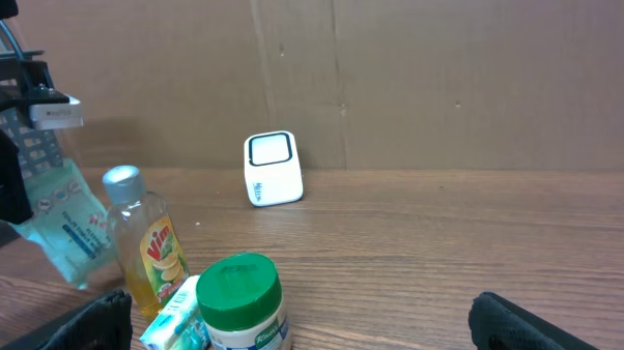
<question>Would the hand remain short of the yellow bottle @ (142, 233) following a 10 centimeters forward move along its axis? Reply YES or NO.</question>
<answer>YES</answer>
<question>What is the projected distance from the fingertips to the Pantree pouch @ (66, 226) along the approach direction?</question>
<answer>Approximately 22.6 centimeters.</answer>
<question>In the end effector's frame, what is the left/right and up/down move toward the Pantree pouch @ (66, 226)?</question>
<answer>The alignment correction needed for the Pantree pouch @ (66, 226) in gripper coordinates is 25.8 centimeters left and 11.3 centimeters down.</answer>
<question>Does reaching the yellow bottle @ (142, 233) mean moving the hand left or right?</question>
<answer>Left, that's it.</answer>
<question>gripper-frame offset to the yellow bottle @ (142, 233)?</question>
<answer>Move 15.4 centimeters left, 9.5 centimeters down and 18.5 centimeters forward.</answer>
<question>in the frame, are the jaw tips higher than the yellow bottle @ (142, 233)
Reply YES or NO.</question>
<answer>NO.</answer>
